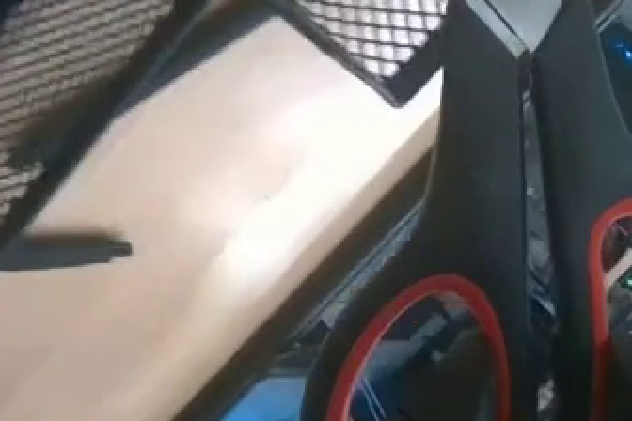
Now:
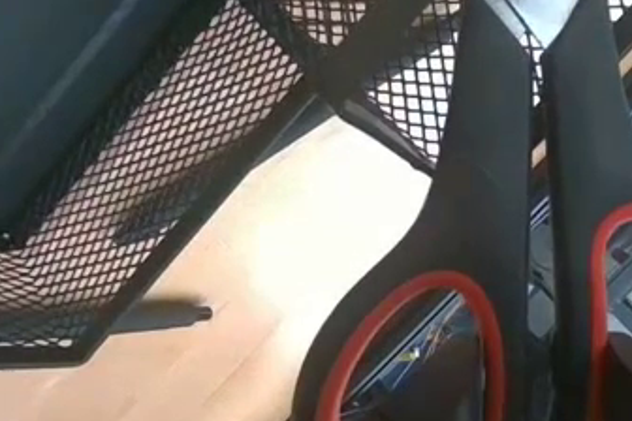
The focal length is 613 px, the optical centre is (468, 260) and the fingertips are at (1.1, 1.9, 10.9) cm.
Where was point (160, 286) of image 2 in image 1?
[64, 214]
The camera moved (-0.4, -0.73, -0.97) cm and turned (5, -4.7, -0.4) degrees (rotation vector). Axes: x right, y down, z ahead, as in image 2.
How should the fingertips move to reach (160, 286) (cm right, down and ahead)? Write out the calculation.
Match in image 1: (64, 214)
Lens distortion: small, but there's too little parallax to triangulate reliably
Depth by eye ~ 24.0 cm
Right of the camera ~ -12.2 cm
Down from the camera ~ 1.1 cm
Offset = (right, down, depth) - fingertips = (-12.2, 1.1, 24.0) - (1.1, 1.9, 10.9) = (-13.3, -0.8, 13.1) cm
Between the fingers? no
